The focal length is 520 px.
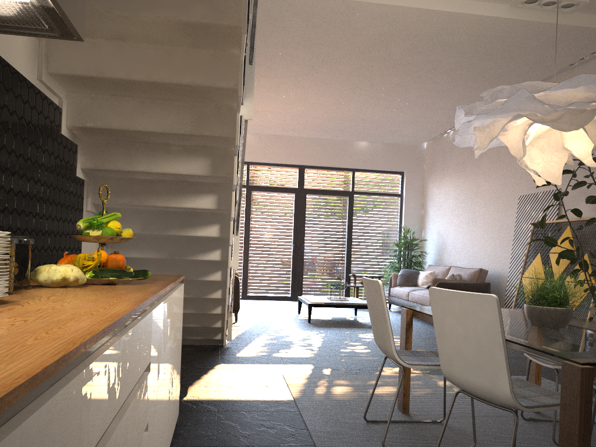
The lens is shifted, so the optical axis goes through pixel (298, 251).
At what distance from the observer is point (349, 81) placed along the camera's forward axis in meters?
7.06

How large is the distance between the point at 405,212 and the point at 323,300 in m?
4.00

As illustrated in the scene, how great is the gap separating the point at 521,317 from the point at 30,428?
298 centimetres

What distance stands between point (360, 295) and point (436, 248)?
1938 millimetres

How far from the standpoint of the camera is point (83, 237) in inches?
82.2

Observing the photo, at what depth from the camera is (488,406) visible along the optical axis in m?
3.67

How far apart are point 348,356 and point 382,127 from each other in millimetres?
5511

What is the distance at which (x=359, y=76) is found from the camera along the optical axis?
686cm

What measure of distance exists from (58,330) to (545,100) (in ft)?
7.74

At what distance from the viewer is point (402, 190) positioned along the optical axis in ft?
37.2

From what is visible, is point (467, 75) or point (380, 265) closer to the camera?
point (467, 75)

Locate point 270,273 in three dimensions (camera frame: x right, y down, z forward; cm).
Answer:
(-58, 46, 1102)

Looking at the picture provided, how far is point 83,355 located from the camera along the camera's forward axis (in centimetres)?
95

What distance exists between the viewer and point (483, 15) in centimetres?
500

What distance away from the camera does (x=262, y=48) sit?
605 cm

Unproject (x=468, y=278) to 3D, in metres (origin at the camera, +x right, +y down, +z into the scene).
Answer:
(2.70, 0.42, 8.17)

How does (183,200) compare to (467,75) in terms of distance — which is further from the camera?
(467,75)

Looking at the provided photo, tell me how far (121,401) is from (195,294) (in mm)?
3231

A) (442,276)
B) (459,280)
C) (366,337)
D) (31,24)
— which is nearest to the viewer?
(31,24)

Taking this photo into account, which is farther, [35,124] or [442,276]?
[442,276]

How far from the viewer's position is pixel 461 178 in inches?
375

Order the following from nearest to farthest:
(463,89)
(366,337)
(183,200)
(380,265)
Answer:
(183,200)
(366,337)
(463,89)
(380,265)

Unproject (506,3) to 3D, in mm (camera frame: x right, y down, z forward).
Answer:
(2018, -2412, 4999)
